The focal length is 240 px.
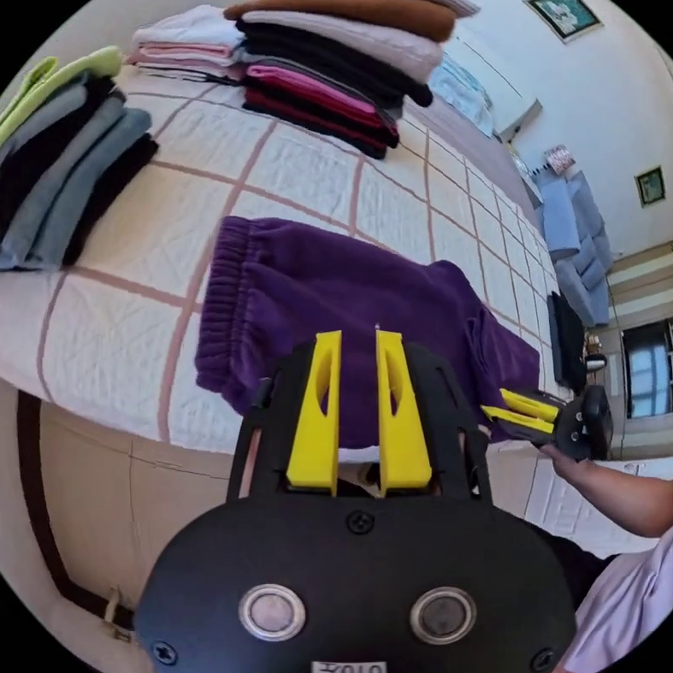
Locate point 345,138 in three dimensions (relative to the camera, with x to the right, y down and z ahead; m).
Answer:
(0.015, -0.456, 0.440)

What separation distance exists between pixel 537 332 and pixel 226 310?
0.96 m

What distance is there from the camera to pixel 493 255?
63.5 centimetres

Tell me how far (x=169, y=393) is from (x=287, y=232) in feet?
0.82

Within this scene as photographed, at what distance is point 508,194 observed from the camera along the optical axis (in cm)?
93.3

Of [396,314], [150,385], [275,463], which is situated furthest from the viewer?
[396,314]

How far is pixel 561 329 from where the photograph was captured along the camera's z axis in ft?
2.44

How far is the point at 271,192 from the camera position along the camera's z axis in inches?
14.03

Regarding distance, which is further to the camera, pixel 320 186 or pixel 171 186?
pixel 320 186

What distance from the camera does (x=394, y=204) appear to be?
1.555 ft

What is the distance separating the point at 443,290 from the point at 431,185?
38.9 cm

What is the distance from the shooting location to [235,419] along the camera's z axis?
278 mm

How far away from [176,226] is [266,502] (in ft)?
1.22

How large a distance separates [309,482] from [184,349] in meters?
0.27

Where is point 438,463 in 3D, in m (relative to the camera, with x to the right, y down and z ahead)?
(0.030, 0.038, 0.062)

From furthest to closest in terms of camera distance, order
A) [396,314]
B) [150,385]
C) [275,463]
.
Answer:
[396,314], [150,385], [275,463]

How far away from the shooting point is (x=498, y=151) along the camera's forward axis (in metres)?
1.17

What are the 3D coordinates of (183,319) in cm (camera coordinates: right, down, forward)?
(-19.3, -2.2, 26.7)

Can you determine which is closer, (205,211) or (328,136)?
(205,211)

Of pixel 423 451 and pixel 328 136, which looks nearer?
pixel 423 451

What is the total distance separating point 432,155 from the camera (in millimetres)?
633

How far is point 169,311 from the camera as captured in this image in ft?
0.85

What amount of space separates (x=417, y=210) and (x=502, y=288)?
1.194 ft
